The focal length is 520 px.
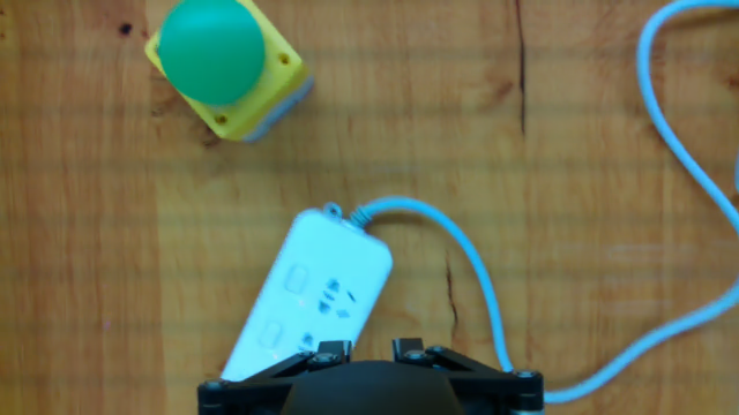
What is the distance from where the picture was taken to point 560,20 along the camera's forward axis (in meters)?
0.382

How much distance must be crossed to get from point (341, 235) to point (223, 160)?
0.108 m

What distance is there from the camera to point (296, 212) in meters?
0.390

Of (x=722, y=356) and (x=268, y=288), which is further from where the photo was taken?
(x=722, y=356)

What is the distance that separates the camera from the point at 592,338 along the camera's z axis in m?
0.397

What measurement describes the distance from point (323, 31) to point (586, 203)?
0.761ft

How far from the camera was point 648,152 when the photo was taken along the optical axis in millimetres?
388

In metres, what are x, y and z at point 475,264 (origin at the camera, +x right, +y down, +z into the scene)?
(0.074, 0.036, 0.380)

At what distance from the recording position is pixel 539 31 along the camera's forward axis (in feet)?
1.254

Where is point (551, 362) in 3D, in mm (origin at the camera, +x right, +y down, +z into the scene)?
(135, 113, 399)

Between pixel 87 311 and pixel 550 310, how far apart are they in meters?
0.349

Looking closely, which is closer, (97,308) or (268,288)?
(268,288)

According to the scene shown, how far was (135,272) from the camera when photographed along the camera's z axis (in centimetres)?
39.3

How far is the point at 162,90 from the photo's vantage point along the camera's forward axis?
38.4 cm

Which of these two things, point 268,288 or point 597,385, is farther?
point 597,385

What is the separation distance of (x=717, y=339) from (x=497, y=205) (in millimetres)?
198

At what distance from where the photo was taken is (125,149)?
0.386 meters

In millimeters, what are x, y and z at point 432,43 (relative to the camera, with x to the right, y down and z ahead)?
(43, -126, 383)

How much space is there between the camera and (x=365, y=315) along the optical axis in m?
0.366

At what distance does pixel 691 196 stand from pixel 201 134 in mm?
367

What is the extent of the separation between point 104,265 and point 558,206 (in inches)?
13.48
